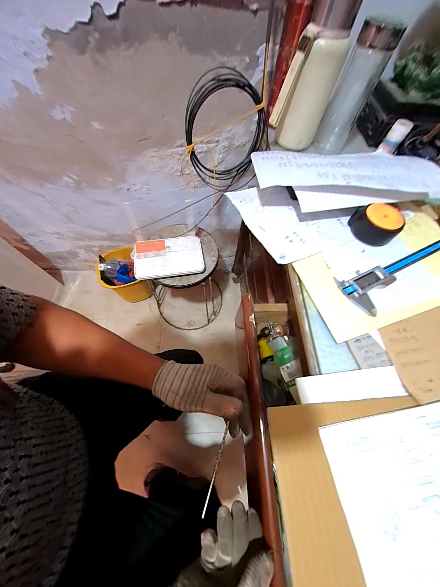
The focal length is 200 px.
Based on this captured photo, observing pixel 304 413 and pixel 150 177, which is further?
pixel 150 177

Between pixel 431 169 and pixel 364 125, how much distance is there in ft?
0.70

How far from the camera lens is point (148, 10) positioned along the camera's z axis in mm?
347

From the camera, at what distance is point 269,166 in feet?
1.25

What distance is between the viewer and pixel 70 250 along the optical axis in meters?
0.96

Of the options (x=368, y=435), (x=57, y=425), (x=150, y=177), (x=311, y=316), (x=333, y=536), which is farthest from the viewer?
(x=150, y=177)

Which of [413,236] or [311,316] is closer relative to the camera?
[311,316]

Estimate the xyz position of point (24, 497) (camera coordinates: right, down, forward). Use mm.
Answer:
(-223, 233, 231)

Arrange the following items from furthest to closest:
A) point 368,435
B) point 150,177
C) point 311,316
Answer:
point 150,177 > point 311,316 > point 368,435

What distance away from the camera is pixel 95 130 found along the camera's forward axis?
1.804 ft

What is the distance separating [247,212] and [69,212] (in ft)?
2.49

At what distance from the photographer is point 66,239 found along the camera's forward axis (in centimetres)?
90.3

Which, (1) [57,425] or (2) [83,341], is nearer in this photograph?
(2) [83,341]

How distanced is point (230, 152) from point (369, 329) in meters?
0.60

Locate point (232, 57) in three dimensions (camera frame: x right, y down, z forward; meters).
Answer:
(0.027, -0.499, 0.428)

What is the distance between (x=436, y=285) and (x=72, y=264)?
53.14 inches

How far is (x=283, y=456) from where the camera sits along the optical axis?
0.20 metres

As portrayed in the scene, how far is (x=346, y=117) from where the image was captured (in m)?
0.43

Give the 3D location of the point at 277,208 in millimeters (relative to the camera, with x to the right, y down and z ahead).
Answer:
(106, -155, 371)

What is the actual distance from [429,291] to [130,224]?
0.91 metres

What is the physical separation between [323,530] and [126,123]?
818 millimetres

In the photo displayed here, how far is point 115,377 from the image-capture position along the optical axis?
31.4cm

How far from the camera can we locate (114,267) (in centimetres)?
97.0
